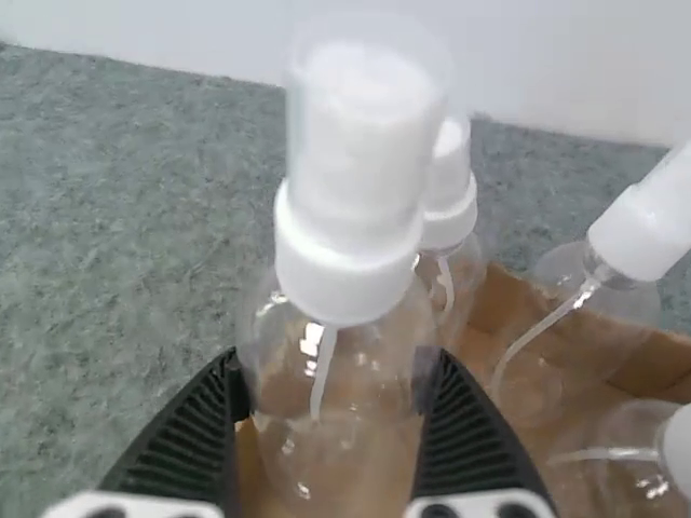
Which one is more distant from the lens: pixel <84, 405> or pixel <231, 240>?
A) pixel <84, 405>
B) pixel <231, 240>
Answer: B)
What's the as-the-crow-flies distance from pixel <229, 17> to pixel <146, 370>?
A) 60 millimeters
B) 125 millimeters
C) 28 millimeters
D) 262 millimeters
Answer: D)
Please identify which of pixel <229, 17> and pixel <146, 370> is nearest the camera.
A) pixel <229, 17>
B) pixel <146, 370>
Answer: B)
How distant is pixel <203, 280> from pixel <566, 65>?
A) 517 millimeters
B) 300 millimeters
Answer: B)
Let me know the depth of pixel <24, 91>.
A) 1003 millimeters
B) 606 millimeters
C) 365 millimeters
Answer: C)
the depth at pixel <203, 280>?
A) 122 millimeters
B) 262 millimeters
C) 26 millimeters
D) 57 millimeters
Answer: B)
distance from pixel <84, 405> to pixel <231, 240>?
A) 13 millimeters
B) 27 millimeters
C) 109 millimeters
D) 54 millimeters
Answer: C)
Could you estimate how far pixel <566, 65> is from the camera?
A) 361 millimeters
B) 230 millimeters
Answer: A)
